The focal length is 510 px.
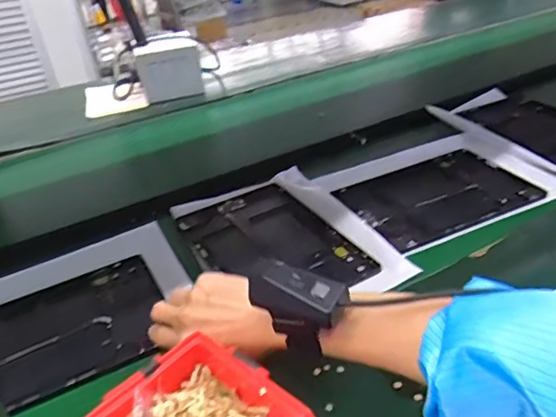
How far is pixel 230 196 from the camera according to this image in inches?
27.94

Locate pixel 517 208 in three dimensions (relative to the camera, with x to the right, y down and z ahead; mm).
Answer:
(298, -1, 637)

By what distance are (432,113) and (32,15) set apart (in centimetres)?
220.7

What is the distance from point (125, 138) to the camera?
1.002 metres

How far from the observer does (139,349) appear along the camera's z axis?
49.1 cm

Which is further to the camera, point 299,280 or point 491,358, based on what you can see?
point 299,280

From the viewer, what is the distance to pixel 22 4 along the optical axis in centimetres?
233.0

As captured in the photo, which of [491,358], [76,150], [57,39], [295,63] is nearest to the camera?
[491,358]

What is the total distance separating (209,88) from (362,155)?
47.0 cm

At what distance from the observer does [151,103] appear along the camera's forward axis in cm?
105.4

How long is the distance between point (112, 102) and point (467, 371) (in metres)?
0.975

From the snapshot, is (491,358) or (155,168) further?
(155,168)

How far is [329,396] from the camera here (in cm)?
42.5

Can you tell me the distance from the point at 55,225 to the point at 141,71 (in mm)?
352

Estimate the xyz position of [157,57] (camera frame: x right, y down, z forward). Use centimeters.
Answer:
(-24.3, -30.7, 103.7)

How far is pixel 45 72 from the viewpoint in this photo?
255.9 centimetres

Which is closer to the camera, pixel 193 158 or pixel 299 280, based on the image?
pixel 299 280

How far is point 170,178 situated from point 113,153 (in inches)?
4.75

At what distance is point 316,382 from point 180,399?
0.394ft

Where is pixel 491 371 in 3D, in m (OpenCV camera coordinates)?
(0.111, 0.084, 0.265)

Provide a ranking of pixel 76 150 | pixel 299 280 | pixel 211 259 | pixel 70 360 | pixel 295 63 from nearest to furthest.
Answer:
pixel 299 280 → pixel 70 360 → pixel 211 259 → pixel 76 150 → pixel 295 63

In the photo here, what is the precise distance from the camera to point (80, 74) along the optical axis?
2676 millimetres

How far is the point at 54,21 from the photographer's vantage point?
2.492 metres
